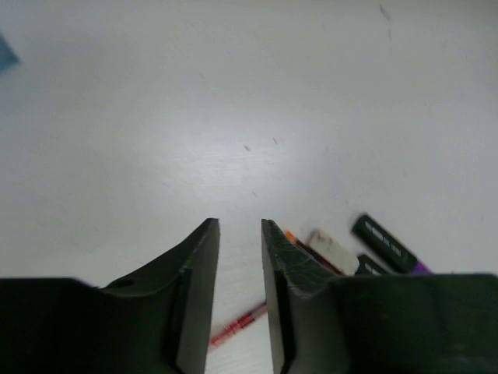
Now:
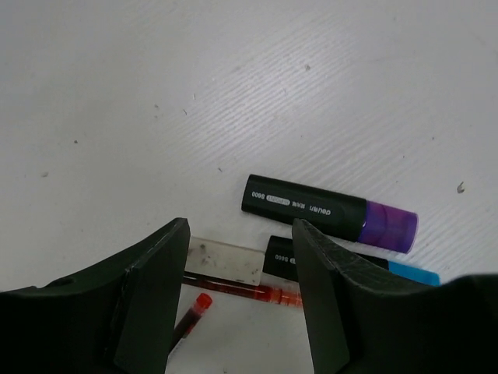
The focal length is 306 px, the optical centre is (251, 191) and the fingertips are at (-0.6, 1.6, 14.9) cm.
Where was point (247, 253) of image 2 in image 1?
[350, 256]
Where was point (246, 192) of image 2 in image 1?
[362, 221]
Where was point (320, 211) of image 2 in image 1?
[396, 250]
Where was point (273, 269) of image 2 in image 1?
[361, 272]
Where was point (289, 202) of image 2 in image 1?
[382, 238]
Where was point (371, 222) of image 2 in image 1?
[417, 269]
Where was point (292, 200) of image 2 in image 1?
[384, 236]
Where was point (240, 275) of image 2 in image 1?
[344, 267]
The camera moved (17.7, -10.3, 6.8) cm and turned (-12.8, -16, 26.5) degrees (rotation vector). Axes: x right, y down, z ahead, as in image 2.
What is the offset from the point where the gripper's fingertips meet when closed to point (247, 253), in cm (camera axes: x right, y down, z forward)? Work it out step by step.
In image 1: (350, 256)
Lens distortion: small
Without the rotation = (350, 256) rotated by (12.8, 16, -26.5) degrees = (459, 113)
Shift in x = 459 − 247 = 212 px
Pixels from centre = 459 − 251 = 208 px
Depth = (focal length × move right − pixels from centre × move ahead) ÷ shift = (306 × 17.7 − 208 × 6.8) ÷ 212 = (5416.2 − 1414.4) ÷ 212 = 4001.8 ÷ 212 = 18.9 cm
Right of the camera = (x − centre x) × depth ÷ focal length = (247 − 251) × 18.9 ÷ 306 = -0.2 cm
Down from the camera = (y − centre y) × depth ÷ focal length = (253 − 191) × 18.9 ÷ 306 = 3.8 cm
Offset = (right, down, depth) − fingertips = (-0.2, 3.8, 18.9) − (-0.6, 1.6, 14.9) = (0.4, 2.2, 4.0) cm
Would the fingertips close on that exact spot? no
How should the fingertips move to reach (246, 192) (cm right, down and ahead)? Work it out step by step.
In image 1: (362, 221)
Lens distortion: small
Without the rotation = (362, 221) rotated by (12.8, 16, -26.5) degrees = (459, 69)
Shift in x = 459 − 246 = 213 px
Pixels from centre = 459 − 251 = 208 px
Depth = (focal length × move right − pixels from centre × move ahead) ÷ shift = (306 × 17.7 − 208 × 6.8) ÷ 213 = (5416.2 − 1414.4) ÷ 213 = 4001.8 ÷ 213 = 18.8 cm
Right of the camera = (x − centre x) × depth ÷ focal length = (246 − 251) × 18.8 ÷ 306 = -0.3 cm
Down from the camera = (y − centre y) × depth ÷ focal length = (192 − 191) × 18.8 ÷ 306 = 0.1 cm
Offset = (right, down, depth) − fingertips = (-0.3, 0.1, 18.8) − (-0.6, 1.6, 14.9) = (0.3, -1.5, 3.9) cm
Would the fingertips close on that exact spot? no
